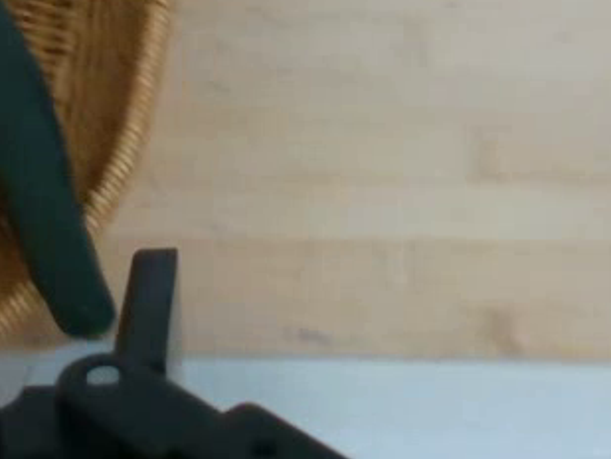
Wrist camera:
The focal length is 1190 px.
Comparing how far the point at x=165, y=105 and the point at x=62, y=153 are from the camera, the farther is the point at x=165, y=105.
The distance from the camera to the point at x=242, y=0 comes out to 50.7 cm.
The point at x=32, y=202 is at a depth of 38.5 cm.
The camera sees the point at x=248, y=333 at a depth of 47.1 cm.
